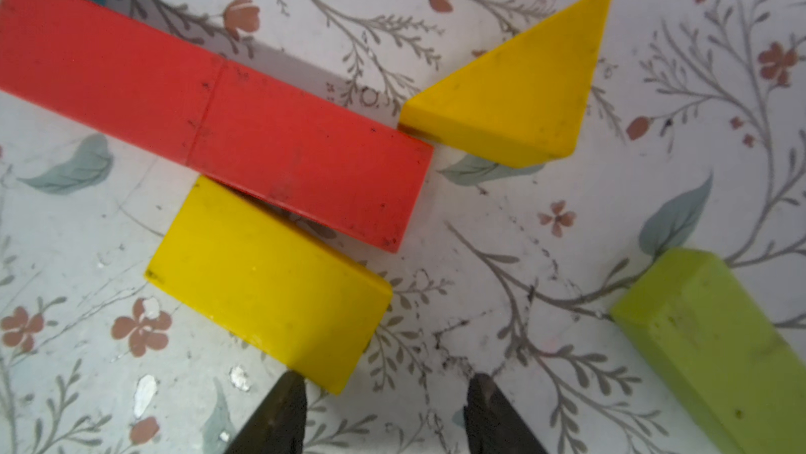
- If I wanted my jaws lined up with the yellow block near x=266, y=288, how far would I slide sideways? Answer in centimeters. Reply in plain English.
- Compared with the fingertips, the yellow block near x=266, y=288 sits off to the side by 3.2 cm to the left.
- What side-to-side motion aligns the claw with the yellow triangle? Answer in centimeters. Reply in plain English.
- The left/right displacement of the yellow triangle relative to the tool tip is 3.0 cm to the right.
- Compute the left/right, up/down and forward/back components of the move to the lime-green block near x=728, y=366, in the hand frame. Answer in centimeters. Reply in plain English.
- Seen from the gripper's frame, the fingertips reach the lime-green block near x=728, y=366 by moving 9.6 cm to the right, 0.7 cm up and 0.4 cm forward.
- Along the approach axis only, how far from the fingertips to the yellow triangle? Answer in centimeters. Reply in plain English.
- Ignoring sideways offset, the yellow triangle is ahead of the fingertips along the gripper's axis by 1.7 cm.
